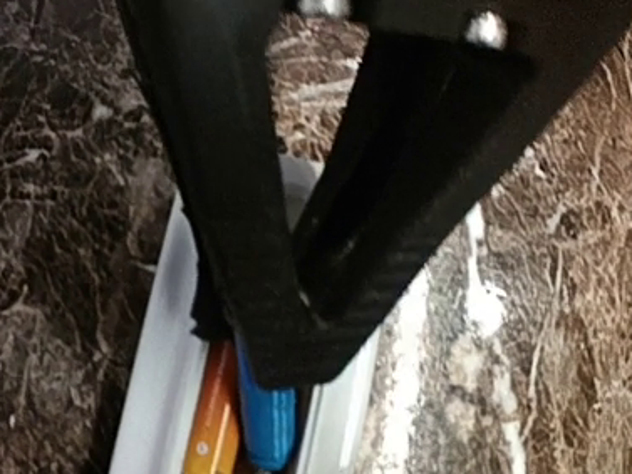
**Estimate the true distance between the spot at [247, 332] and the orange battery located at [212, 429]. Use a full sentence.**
From the spot at [247, 332] to the orange battery located at [212, 429] it is 1.2 inches.

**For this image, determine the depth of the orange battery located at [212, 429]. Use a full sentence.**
The camera is separated from the orange battery located at [212, 429] by 4.0 inches.

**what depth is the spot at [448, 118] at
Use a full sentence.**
From the viewpoint of this photo, the spot at [448, 118] is 3.0 inches away.

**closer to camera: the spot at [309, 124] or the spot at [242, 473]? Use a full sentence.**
Comparing the spot at [309, 124] with the spot at [242, 473], the nearer to the camera is the spot at [242, 473].

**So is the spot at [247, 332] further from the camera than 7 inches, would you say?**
no

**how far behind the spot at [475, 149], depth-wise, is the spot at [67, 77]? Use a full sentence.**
Along the optical axis, the spot at [67, 77] lies beyond the spot at [475, 149] by 2.5 inches.

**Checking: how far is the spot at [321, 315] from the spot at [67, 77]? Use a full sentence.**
The spot at [321, 315] and the spot at [67, 77] sit about 3.8 inches from each other.

